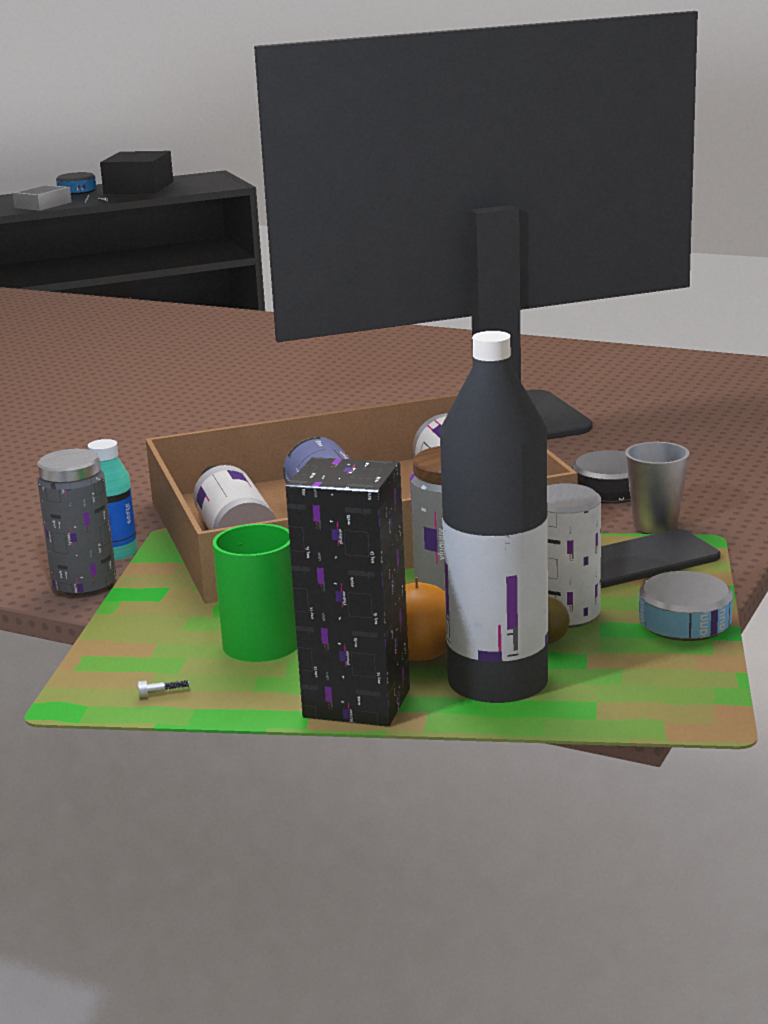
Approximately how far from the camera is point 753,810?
2.495 metres

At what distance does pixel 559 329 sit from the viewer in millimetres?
5099

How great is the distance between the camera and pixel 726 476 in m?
1.809

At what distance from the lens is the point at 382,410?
6.094 ft

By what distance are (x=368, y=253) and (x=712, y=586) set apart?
65.2cm

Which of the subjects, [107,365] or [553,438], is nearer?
[553,438]

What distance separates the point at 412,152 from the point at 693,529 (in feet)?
1.840

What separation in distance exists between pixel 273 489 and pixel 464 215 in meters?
0.409

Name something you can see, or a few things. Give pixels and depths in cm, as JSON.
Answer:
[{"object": "jar", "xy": [76, 521], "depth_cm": 154.3}, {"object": "cup", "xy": [656, 484], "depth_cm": 163.0}]

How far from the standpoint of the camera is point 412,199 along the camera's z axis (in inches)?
73.59

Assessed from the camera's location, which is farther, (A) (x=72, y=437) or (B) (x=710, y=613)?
(A) (x=72, y=437)

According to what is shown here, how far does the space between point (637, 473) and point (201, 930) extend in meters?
1.051

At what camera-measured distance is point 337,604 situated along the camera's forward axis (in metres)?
1.279

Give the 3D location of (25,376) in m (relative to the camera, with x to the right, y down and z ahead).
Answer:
(-0.526, -0.199, 2.303)

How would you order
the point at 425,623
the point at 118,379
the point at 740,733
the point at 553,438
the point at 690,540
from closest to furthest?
1. the point at 740,733
2. the point at 425,623
3. the point at 690,540
4. the point at 553,438
5. the point at 118,379

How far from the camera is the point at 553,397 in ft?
6.798

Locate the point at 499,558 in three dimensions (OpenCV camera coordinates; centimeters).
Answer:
(9.5, 3.8, 128.8)

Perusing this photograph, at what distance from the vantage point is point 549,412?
6.615 feet
